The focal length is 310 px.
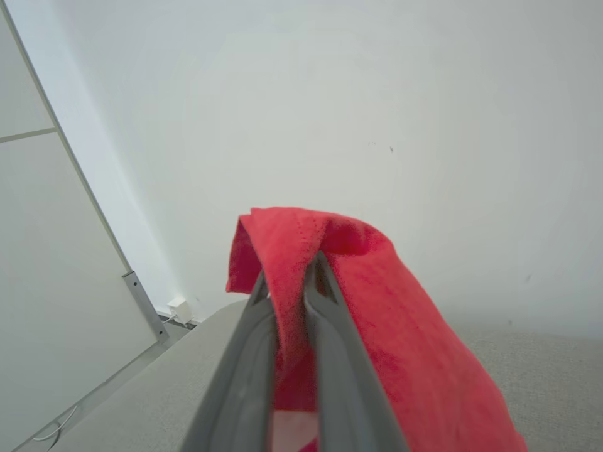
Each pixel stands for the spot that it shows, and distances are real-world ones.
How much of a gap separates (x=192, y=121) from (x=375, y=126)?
1.549 ft

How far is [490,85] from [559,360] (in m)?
0.356

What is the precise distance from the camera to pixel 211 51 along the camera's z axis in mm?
673

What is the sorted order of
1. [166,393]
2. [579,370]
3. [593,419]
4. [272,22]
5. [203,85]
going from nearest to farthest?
1. [593,419]
2. [579,370]
3. [166,393]
4. [272,22]
5. [203,85]

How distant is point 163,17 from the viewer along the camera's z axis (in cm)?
71.9

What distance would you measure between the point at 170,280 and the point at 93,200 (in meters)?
0.364

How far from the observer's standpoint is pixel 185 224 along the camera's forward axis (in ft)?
3.071

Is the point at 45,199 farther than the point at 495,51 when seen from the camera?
Yes

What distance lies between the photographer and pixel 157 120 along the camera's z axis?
84.9cm

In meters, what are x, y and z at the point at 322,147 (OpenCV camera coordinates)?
(0.041, -0.148, 0.596)

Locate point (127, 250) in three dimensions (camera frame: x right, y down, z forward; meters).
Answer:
(-0.639, 0.090, 1.131)

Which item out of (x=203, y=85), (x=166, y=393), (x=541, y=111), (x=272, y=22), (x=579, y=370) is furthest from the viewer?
(x=203, y=85)

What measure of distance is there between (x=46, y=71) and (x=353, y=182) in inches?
38.97

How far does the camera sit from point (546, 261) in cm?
44.2

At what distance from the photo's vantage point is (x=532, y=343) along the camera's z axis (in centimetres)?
34.1

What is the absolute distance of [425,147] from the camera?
0.491 meters

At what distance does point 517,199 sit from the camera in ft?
1.445

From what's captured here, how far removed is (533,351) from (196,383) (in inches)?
18.10

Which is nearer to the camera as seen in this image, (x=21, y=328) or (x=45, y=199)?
(x=21, y=328)

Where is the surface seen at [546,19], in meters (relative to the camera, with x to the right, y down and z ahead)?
(0.296, -0.252, 0.368)

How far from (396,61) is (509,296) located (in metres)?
0.418

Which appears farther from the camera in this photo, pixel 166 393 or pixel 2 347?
pixel 2 347

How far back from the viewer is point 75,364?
0.937 metres
